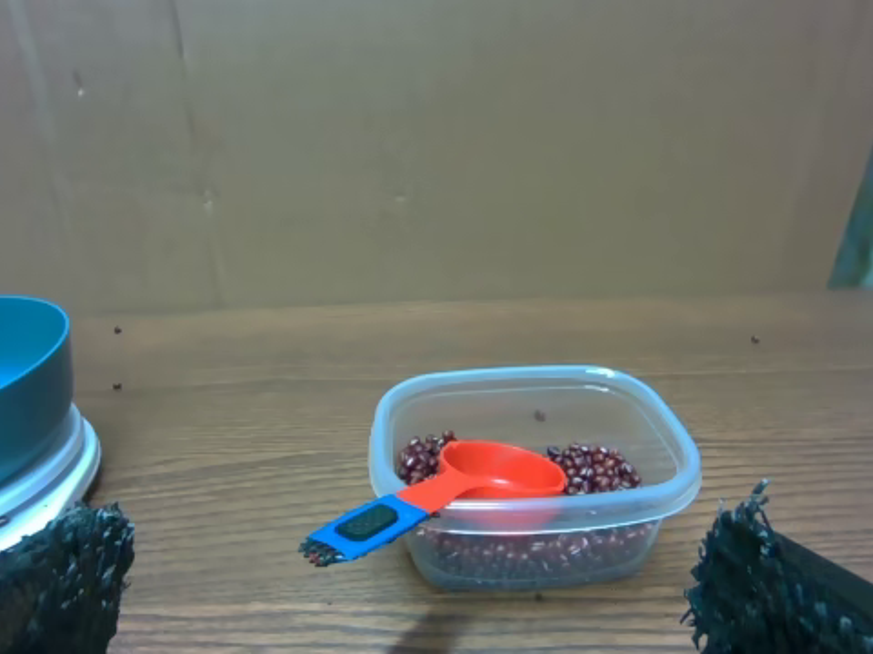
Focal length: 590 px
Q: With 8cm more along my pointing direction, would I still be short of the orange scoop at [501, 467]?
A: yes
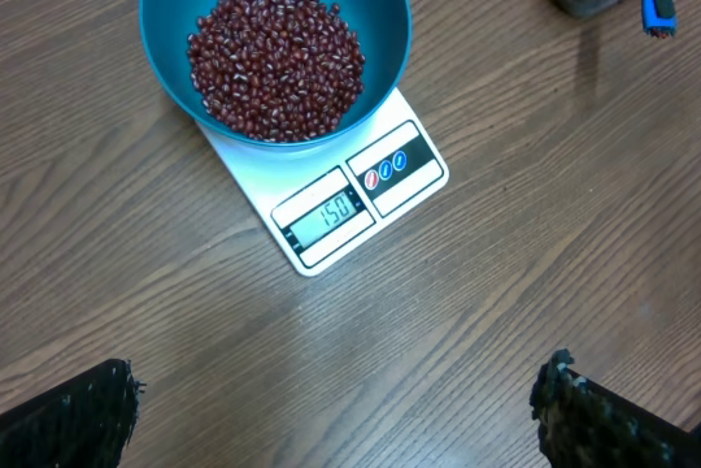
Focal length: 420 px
Q: With 20cm more along my pointing direction, would I still be short of the white scale at [408, 172]?
A: yes
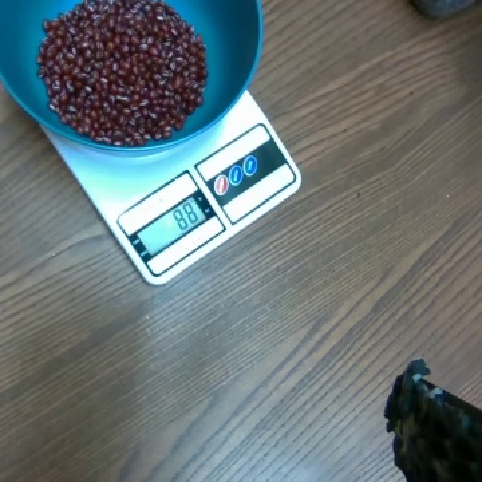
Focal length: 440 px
Q: With 40cm more along my pointing direction, would I still be short of the scale at [189, 216]?
A: no
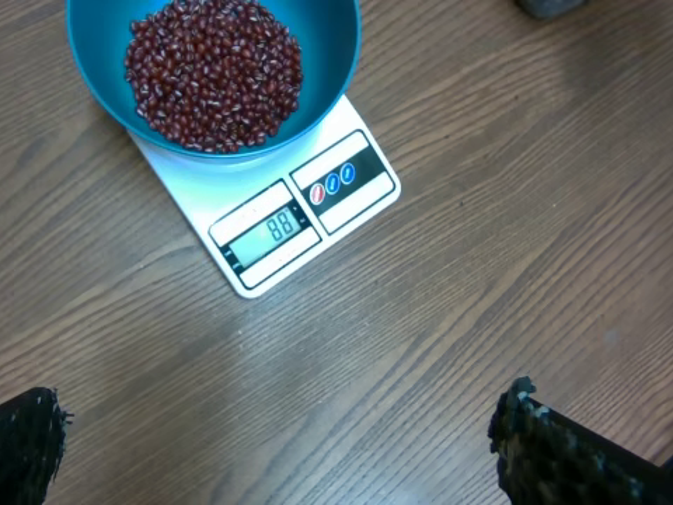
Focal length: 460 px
Q: With 10cm more along my pointing direction, would I still be short of the bowl at [101, 70]?
A: yes
